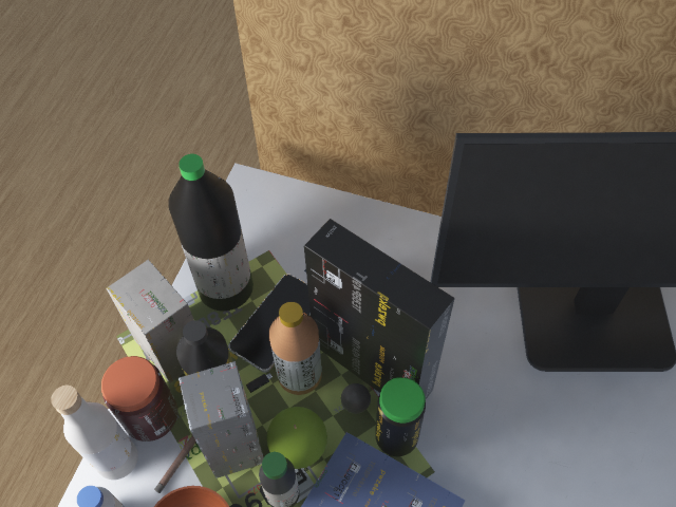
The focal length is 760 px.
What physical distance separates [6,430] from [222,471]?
4.038 ft

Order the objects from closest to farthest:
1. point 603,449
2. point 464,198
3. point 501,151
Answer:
point 501,151
point 464,198
point 603,449

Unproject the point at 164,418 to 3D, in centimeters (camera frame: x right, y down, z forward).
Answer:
(-23.8, 22.7, 104.5)

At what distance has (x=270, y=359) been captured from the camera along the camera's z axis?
113.6cm

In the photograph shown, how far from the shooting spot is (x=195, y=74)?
270.3 centimetres

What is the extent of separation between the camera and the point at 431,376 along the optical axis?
3.409 feet

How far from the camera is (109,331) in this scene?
2.17m

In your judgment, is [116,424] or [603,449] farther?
[603,449]

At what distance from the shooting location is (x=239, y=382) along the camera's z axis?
913mm

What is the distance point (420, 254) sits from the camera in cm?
124.1

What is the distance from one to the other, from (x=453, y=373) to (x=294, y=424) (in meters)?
0.26

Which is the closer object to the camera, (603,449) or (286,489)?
(286,489)

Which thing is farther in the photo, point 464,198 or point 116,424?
point 116,424

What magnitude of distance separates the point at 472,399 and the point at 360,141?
0.51 metres

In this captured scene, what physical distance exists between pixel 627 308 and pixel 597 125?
0.28 meters

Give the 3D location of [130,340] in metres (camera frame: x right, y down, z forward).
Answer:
(-0.317, 0.133, 1.165)

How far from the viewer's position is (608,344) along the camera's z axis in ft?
3.74

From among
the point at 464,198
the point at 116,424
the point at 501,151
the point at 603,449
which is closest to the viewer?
the point at 501,151

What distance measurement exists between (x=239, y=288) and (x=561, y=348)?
489 millimetres

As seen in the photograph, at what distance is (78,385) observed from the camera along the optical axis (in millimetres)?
2083

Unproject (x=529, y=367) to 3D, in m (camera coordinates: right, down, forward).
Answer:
(0.284, 0.168, 1.134)

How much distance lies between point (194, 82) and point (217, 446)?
76.97 inches

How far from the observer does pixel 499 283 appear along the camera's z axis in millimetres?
1070
